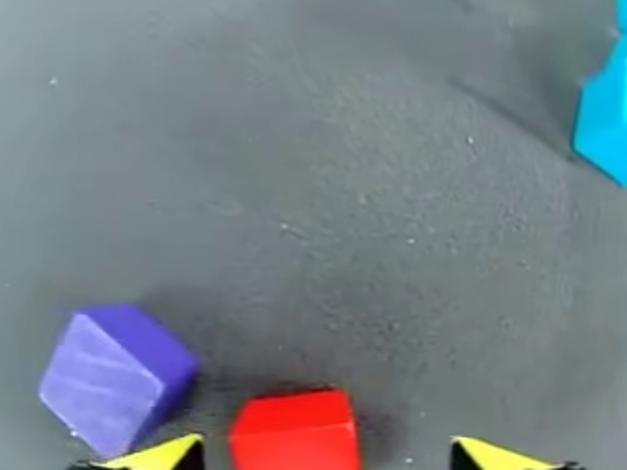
viewer distance to point x=622, y=467: 11 cm
point x=359, y=22 range from camera: 13 cm
direct distance point x=497, y=401–point x=411, y=87: 11 cm
point x=476, y=211 to point x=359, y=22 dist: 8 cm
camera range to point x=476, y=211: 12 cm
viewer distance to point x=489, y=292: 12 cm
3D distance between point x=489, y=292 and point x=622, y=467: 10 cm
point x=411, y=87 camera distance: 12 cm
